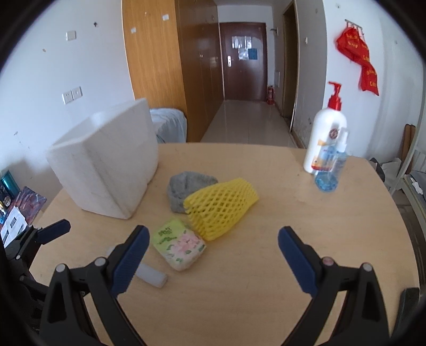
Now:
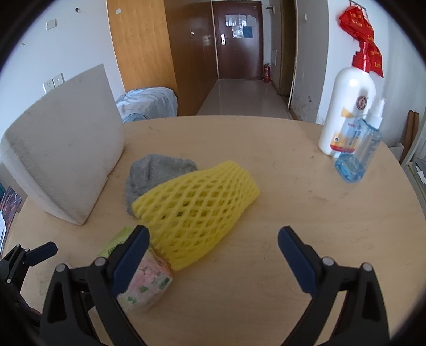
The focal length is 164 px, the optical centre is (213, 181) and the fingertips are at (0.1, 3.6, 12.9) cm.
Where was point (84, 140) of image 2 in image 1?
[135, 156]
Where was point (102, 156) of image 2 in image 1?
[145, 170]
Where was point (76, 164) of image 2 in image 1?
[129, 173]
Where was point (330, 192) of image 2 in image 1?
[309, 198]
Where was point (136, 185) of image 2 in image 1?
[176, 191]
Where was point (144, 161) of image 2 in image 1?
[182, 175]
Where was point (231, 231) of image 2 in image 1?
[240, 220]
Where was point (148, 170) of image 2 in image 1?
[186, 181]
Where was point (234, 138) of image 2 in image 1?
[242, 161]
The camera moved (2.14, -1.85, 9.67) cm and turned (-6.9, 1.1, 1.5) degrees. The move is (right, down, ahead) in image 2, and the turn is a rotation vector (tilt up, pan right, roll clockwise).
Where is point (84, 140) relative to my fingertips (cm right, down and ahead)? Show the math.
Same point in image 1: (135, 156)
Lens distortion: too large to triangulate
Depth ≈ 15.6 cm
Right of the camera ≈ -16.5 cm
Down from the camera ≈ -5.3 cm
From the fingertips = (right, down, depth) - fingertips = (-16.5, -5.3, 15.6) - (0.1, 3.6, 12.9) = (-16.6, -8.9, 2.7) cm
If I closed now, would that point be between the fingertips? no
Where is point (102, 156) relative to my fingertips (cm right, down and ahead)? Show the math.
Same point in image 1: (145, 170)
Lens distortion: too large to triangulate
Depth ≈ 19.6 cm
Right of the camera ≈ -16.2 cm
Down from the camera ≈ -3.6 cm
From the fingertips = (right, down, depth) - fingertips = (-16.2, -3.6, 19.6) - (0.1, 3.6, 12.9) = (-16.3, -7.2, 6.7) cm
If I closed now, would that point be between the fingertips? no
